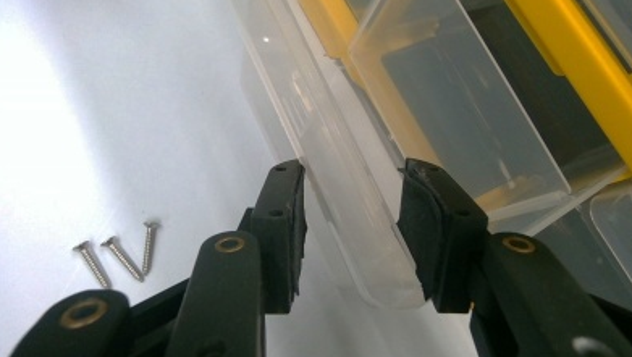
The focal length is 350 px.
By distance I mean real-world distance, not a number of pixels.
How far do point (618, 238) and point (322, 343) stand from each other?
13.1 cm

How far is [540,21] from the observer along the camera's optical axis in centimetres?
11.9

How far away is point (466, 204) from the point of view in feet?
0.264

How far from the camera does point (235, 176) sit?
0.189 metres

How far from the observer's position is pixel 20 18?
0.186 meters

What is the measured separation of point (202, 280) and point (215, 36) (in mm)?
189

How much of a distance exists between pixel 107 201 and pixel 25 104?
63 millimetres

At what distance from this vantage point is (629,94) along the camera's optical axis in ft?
0.352

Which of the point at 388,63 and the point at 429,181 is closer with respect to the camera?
the point at 429,181

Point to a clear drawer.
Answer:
(437, 100)

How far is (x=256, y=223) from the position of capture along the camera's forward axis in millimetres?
76

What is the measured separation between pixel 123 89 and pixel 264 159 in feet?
0.269

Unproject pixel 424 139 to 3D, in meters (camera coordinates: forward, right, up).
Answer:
(0.199, 0.062, 0.022)

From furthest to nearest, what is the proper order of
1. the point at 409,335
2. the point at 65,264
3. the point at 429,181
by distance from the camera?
the point at 409,335 > the point at 65,264 > the point at 429,181

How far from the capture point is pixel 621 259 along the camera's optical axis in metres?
0.118

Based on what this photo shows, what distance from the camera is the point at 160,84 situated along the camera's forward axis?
0.195 meters

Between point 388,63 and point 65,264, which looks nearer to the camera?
point 65,264

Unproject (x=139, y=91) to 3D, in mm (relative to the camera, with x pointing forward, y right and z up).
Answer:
(190, -94, 47)
